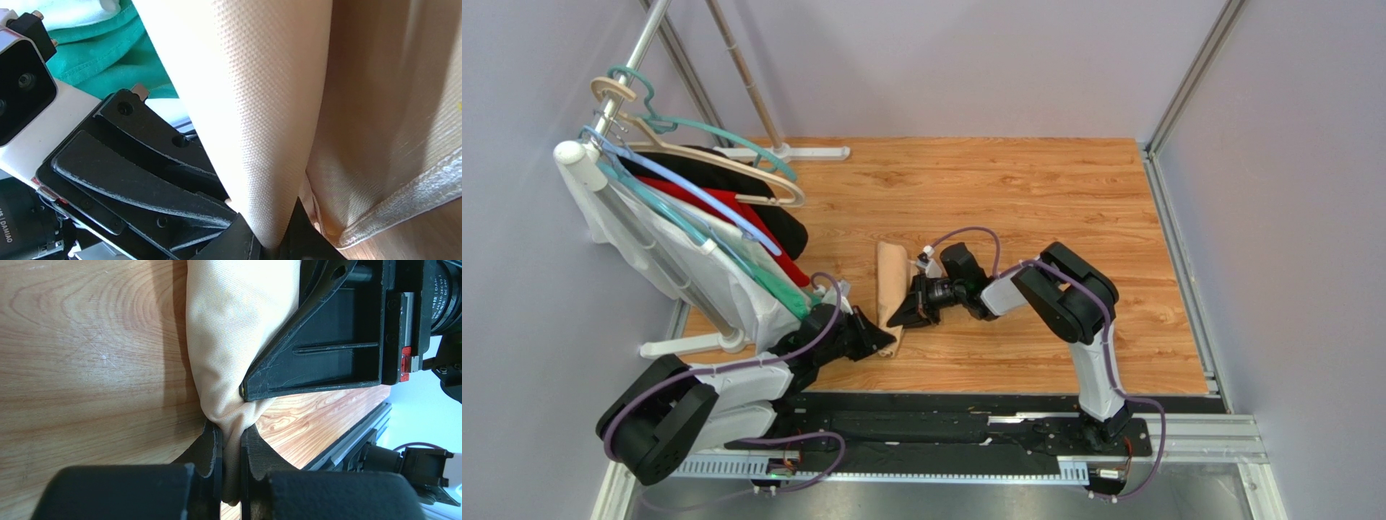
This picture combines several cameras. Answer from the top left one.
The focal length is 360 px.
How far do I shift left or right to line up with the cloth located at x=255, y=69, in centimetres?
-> 0.3 centimeters to the left
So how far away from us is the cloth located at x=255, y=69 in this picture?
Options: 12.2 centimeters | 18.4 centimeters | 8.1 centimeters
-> 8.1 centimeters
